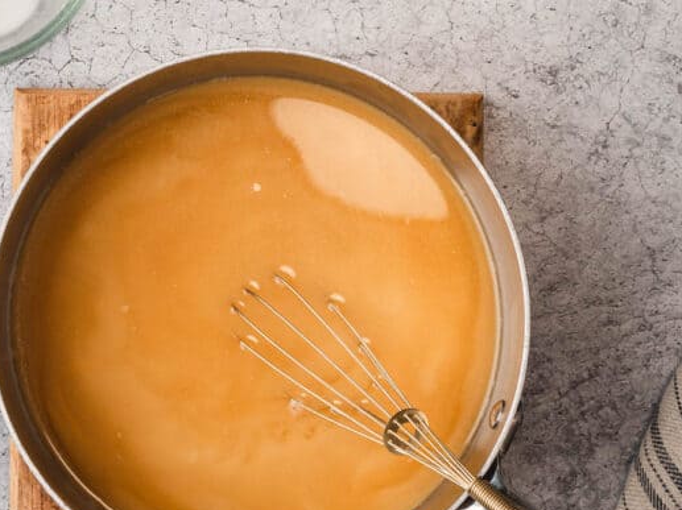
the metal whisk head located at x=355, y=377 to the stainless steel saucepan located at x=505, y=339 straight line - 3 in
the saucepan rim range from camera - 24 in
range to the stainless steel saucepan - 25 in
